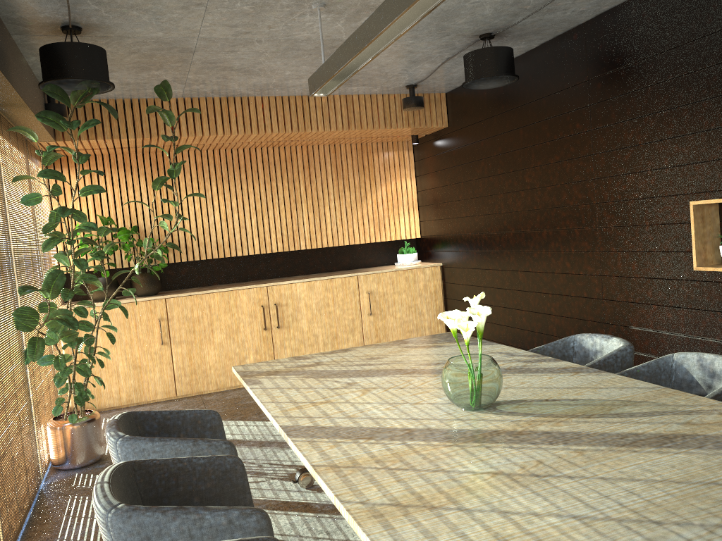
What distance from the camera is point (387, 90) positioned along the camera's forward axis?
25.0 ft

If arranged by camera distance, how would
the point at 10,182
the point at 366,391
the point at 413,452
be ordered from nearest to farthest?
the point at 413,452, the point at 366,391, the point at 10,182

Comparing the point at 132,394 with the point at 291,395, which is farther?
the point at 132,394

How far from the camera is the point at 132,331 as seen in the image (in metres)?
7.39

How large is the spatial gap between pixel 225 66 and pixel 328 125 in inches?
74.0

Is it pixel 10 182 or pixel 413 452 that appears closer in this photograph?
pixel 413 452

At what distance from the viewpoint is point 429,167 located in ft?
28.7

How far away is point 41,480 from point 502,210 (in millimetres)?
5256

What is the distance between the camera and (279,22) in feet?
15.9

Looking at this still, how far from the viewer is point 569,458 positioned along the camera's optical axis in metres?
2.30

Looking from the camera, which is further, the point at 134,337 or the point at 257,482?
the point at 134,337

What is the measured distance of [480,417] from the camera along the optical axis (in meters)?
2.88

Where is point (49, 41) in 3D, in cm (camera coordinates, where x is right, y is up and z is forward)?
(-239, 176, 478)

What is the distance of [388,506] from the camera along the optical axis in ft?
6.72

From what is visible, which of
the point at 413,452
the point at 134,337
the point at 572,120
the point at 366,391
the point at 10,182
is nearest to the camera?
the point at 413,452

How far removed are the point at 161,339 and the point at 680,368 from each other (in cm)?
565

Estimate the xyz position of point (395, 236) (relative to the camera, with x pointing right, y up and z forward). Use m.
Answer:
(0.50, 0.50, 9.13)

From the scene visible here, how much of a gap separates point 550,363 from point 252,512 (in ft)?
7.01

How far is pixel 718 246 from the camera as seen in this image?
4497 millimetres

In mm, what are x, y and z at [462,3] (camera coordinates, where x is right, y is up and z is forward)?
(776, 2052, 4795)

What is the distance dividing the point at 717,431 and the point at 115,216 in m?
7.34

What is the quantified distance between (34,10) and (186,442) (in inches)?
122

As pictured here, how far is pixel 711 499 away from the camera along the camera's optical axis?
1.89 meters
